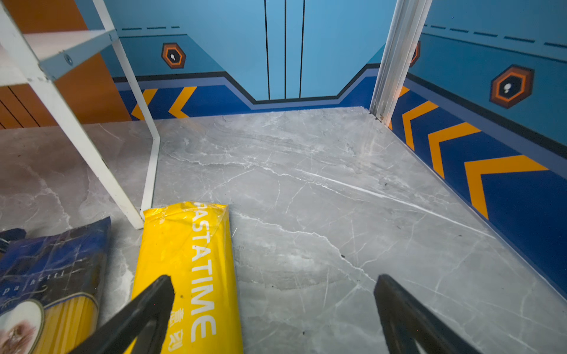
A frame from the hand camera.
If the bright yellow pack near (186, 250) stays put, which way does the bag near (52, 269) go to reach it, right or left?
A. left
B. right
B
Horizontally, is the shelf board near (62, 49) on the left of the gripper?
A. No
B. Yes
B
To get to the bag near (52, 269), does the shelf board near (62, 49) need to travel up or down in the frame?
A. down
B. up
A
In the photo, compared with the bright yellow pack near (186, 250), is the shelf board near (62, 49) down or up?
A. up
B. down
A
